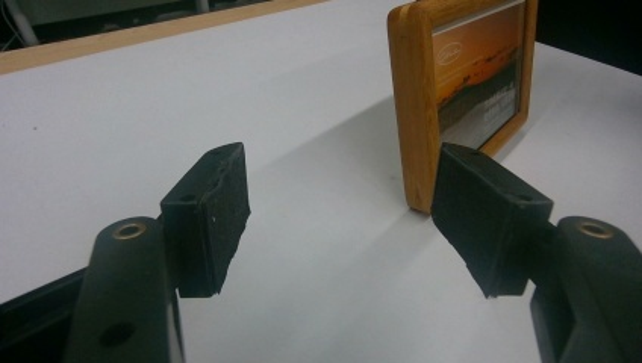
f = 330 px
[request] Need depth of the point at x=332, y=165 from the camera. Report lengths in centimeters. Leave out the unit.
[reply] 24.8
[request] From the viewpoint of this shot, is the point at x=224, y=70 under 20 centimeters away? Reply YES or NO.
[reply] NO
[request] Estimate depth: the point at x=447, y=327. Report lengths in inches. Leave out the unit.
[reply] 6.5
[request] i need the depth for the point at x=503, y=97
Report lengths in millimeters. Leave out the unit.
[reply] 258
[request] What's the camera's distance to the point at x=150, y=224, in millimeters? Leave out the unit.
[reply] 72
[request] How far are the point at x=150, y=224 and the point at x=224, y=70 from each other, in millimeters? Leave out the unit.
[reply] 304
